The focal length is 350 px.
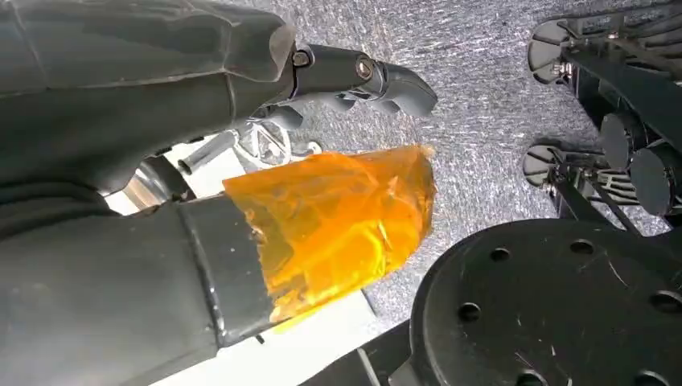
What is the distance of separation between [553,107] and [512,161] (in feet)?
0.432

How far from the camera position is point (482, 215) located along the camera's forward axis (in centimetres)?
80.7

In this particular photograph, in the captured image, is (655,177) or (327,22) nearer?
(655,177)

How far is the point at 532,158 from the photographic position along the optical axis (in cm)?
64.9

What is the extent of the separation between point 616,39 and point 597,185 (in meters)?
0.245

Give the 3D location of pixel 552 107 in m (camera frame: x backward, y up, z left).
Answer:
(-0.585, 0.150, -0.352)

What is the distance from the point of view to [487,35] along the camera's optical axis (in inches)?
22.94

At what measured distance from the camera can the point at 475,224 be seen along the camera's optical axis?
2.734 feet

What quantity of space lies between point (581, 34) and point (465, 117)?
24.2 cm

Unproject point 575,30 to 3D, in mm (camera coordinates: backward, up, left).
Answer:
(-489, 237, -328)

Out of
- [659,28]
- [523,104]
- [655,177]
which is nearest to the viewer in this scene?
[655,177]

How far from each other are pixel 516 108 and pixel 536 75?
0.072 metres

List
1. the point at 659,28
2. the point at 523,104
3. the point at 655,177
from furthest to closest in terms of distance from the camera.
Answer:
the point at 523,104 → the point at 659,28 → the point at 655,177

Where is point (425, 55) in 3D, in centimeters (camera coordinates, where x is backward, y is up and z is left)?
(-66.8, 27.1, -15.3)

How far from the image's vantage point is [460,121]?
0.705m

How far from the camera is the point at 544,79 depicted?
1.838 feet

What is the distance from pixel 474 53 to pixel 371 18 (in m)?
0.217

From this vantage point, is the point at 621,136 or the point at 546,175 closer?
the point at 621,136

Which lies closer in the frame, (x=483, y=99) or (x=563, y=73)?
(x=563, y=73)

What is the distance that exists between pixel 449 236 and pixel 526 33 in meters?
0.517

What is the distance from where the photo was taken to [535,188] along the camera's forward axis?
2.257 ft

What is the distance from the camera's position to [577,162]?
0.591 m

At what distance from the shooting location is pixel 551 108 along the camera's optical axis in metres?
0.587
